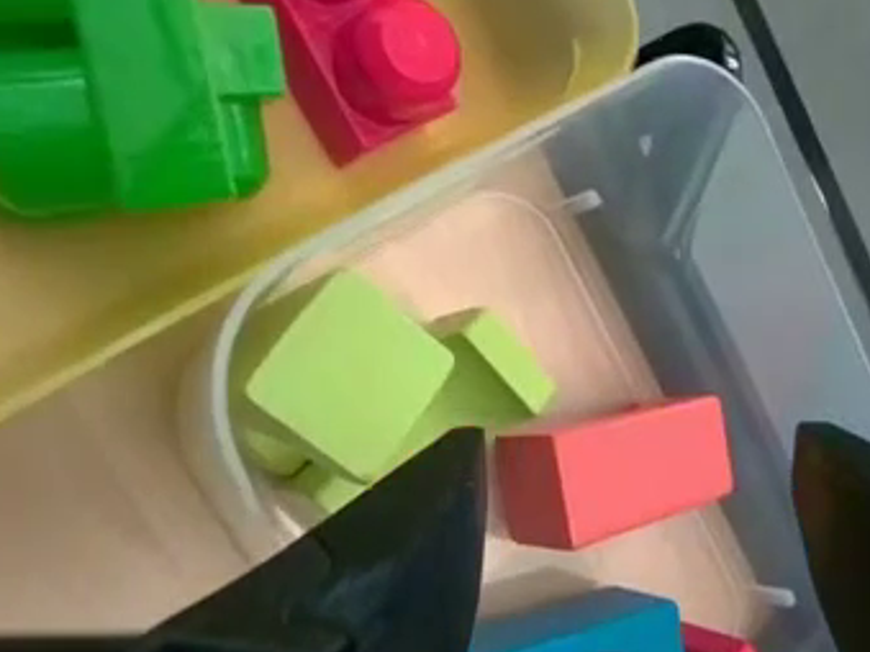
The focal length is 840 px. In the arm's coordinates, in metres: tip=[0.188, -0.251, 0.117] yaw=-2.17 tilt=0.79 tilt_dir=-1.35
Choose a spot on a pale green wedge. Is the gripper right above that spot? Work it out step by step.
Pale green wedge: at (347, 376)
Spot straight below the gripper: (323, 484)
Error right in the image ≈ -0.019 m (measured parallel to the ground, though from here the point appears right of the landing spot)
Error up in the image ≈ 0.019 m
Image right, in the arm's axes = (cos(yaw), sin(yaw)) = (cos(-2.17), sin(-2.17)) = (-0.564, -0.826)
Image up, in the arm's axes = (-sin(yaw), cos(yaw)) = (0.826, -0.564)
Move = error right × image right + error up × image up = -0.019 × (-0.564, -0.826) + 0.019 × (0.826, -0.564) = (0.026, 0.005) m
Goal = tip + move = (0.188, -0.251) + (0.026, 0.005) = (0.214, -0.246) m
Length of the move = √(0.026² + 0.005²) = 0.026 m
Lined up (within 0.02 m)? 0.026 ≥ 0.02, so no
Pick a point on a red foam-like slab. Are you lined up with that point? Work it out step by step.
Red foam-like slab: at (612, 471)
Spot straight below the gripper: (323, 484)
Error right in the image ≈ 0.063 m
Error up in the image ≈ 0.004 m
Image right, in the arm's axes = (cos(yaw), sin(yaw)) = (cos(-2.17), sin(-2.17)) = (-0.564, -0.826)
Image up, in the arm's axes = (-sin(yaw), cos(yaw)) = (0.826, -0.564)
Move = error right × image right + error up × image up = 0.063 × (-0.564, -0.826) + 0.004 × (0.826, -0.564) = (-0.032, -0.054) m
Goal = tip + move = (0.188, -0.251) + (-0.032, -0.054) = (0.156, -0.305) m
Length of the move = √((-0.032)² + (-0.054)²) = 0.063 m
Lined up (within 0.02 m)? 0.063 ≥ 0.02, so no
